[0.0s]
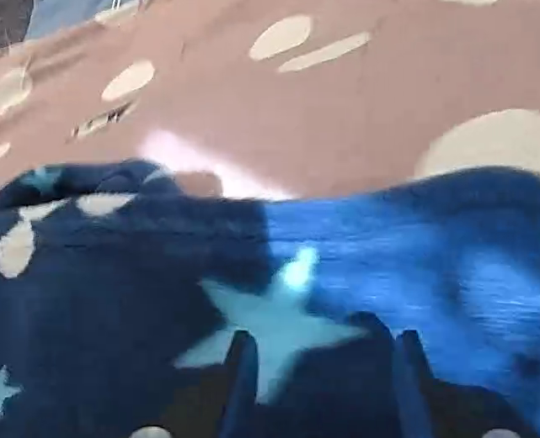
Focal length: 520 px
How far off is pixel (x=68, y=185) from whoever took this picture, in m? 0.267
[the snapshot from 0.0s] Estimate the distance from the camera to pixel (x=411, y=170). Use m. 0.216
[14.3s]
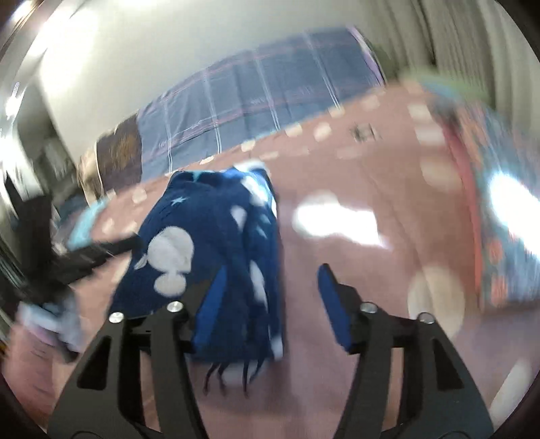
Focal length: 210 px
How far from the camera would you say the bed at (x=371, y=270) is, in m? 0.180
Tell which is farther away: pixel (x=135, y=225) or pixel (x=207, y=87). pixel (x=207, y=87)
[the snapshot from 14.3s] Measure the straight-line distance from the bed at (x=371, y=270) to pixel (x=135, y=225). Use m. 0.605
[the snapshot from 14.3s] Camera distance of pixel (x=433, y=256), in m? 0.155
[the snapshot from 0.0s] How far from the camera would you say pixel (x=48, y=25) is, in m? 0.878
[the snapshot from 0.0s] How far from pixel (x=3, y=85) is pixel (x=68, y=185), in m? 0.484
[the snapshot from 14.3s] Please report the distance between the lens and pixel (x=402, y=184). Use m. 0.237
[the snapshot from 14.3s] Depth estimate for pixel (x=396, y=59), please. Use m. 0.839
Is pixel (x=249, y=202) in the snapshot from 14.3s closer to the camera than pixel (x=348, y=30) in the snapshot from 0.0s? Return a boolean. True
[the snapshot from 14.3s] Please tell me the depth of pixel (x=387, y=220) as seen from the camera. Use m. 0.211
